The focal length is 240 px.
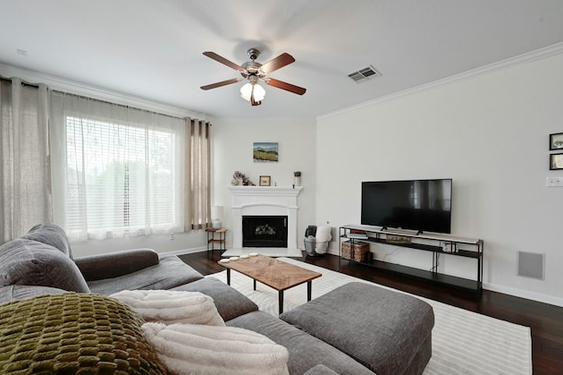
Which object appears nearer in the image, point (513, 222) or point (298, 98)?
point (513, 222)

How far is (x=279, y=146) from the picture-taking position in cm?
505

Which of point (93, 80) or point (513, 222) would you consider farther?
point (93, 80)

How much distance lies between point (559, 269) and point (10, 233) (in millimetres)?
6437

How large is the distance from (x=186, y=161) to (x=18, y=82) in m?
2.32

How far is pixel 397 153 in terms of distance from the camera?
3.86m

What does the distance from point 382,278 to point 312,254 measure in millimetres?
1465

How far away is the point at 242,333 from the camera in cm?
80

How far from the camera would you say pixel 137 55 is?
9.08ft

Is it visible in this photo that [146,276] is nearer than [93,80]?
Yes

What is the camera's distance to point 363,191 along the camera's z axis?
160 inches

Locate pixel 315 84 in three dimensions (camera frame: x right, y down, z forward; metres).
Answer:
(0.49, -1.51, 3.50)

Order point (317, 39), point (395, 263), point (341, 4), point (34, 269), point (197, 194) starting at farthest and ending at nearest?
point (197, 194) → point (395, 263) → point (317, 39) → point (341, 4) → point (34, 269)

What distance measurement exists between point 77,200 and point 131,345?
13.2 ft

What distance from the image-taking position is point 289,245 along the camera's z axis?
4903 mm

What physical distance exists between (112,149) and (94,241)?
1.46 meters

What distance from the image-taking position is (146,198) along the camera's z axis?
13.7ft

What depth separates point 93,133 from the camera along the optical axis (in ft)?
12.0

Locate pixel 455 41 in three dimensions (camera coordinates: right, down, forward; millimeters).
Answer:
(1819, -1523, 2483)

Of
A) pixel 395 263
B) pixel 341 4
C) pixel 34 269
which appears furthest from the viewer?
pixel 395 263

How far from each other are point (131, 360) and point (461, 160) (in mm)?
3963

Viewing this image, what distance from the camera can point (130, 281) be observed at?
1996 mm

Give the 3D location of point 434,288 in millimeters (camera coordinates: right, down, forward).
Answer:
(1938, 1279, 2994)
